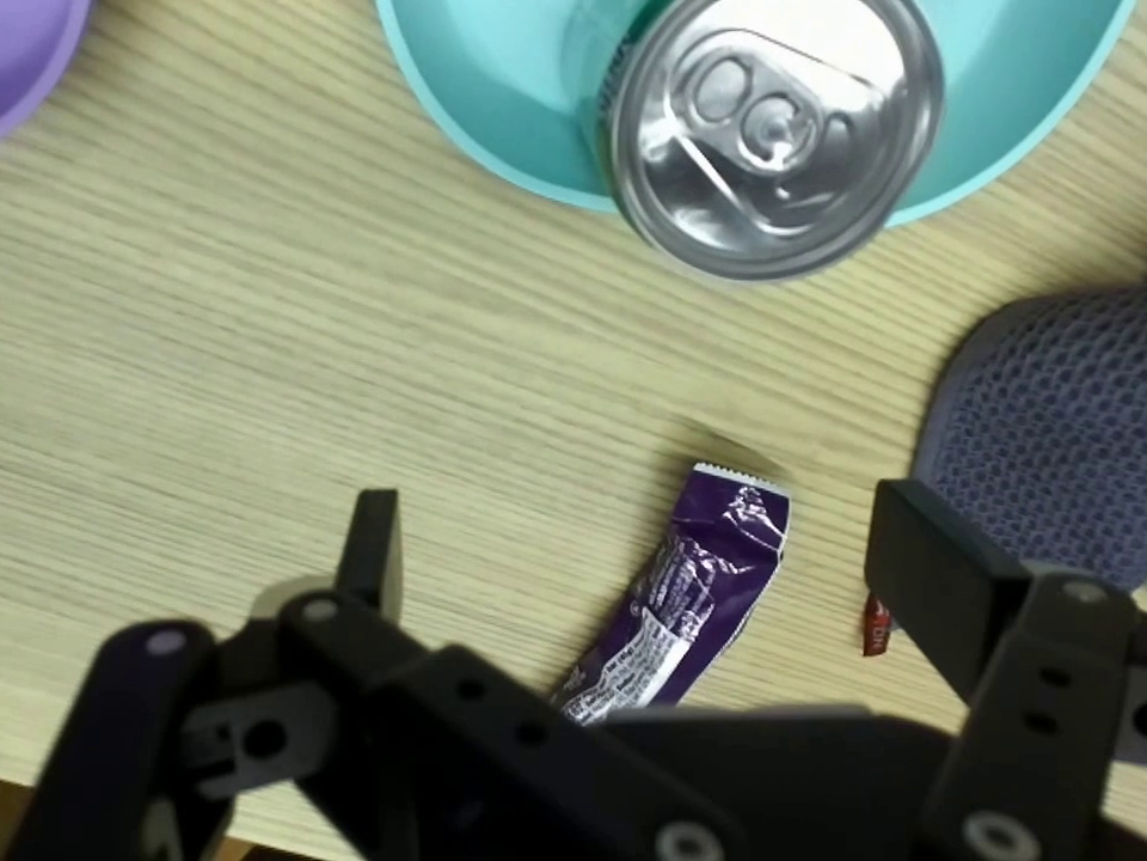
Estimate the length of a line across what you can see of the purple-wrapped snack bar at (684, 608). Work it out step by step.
Physical span ~ 3.9 cm
Edge pixels: (637, 578), (735, 640)
Span in the image = sqrt((735 - 637)**2 + (640 - 578)**2) = 116 px
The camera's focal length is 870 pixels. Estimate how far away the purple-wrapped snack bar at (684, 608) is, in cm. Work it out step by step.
Distance from the camera = focal length * physical span / span in the image = 870 * 3.9 / 116 = 29.2 cm
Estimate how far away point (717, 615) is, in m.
0.293
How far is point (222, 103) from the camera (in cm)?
24.4
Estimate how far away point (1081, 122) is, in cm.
25.0
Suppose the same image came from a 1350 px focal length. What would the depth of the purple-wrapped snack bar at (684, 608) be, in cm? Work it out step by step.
Distance from the camera = focal length * physical span / span in the image = 1350 * 3.9 / 116 = 45.4 cm
